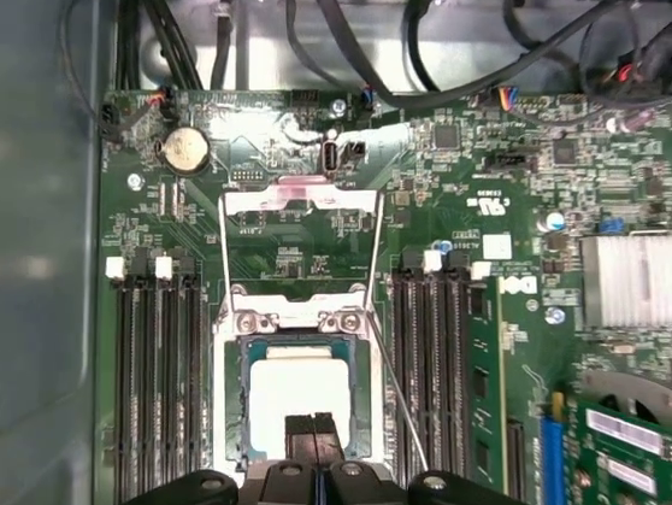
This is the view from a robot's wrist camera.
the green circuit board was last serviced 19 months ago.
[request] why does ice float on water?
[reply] ice is less dense than liquid water because water expands when it freezes.
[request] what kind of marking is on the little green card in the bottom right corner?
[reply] it has white label stickers with dark print on them.
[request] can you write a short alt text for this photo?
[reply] a black gripper reaches toward an open processor socket on a green circuit board.
[request] open gripper how much for the coin battery @ (x=186, y=151)? Answer in cm. Digits only.
[reply] 2.2
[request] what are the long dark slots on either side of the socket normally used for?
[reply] they're normally used for plugging in memory modules.
[request] If I'm looking through this camera, how far away is the coin battery @ (x=186, y=151)? Answer in cm. Digits only.
[reply] 21.7
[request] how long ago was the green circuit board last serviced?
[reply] it was last serviced 19 months ago.
